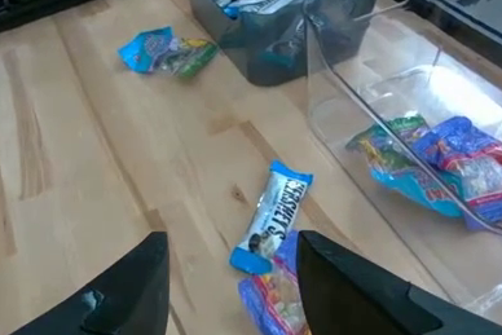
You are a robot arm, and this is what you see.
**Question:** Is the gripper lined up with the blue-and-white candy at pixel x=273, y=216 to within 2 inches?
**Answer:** no

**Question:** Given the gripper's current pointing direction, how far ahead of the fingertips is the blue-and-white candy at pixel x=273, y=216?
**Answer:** 175 millimeters

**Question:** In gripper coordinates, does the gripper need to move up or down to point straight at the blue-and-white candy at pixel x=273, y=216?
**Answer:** down

